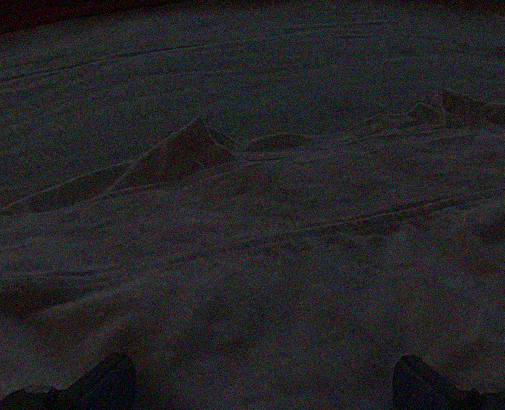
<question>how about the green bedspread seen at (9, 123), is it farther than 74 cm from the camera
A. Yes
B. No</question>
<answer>B</answer>
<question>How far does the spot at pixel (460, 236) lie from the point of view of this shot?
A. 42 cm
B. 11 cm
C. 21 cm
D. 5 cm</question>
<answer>C</answer>
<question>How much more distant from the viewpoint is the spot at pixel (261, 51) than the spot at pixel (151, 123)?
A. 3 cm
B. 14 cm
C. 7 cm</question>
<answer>B</answer>
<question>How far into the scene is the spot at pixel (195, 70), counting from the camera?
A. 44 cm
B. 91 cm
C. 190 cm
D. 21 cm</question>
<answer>A</answer>
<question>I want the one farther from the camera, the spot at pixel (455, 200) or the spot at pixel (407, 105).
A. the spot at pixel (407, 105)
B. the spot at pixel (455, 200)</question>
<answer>A</answer>
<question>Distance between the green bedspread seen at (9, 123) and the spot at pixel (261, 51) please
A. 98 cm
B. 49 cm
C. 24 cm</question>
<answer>C</answer>
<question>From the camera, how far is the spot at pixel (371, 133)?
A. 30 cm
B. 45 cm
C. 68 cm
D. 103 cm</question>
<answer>A</answer>
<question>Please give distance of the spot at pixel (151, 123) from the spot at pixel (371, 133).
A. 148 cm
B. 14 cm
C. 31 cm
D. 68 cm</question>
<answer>B</answer>
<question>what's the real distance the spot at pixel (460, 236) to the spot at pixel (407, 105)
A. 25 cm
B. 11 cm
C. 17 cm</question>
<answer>C</answer>
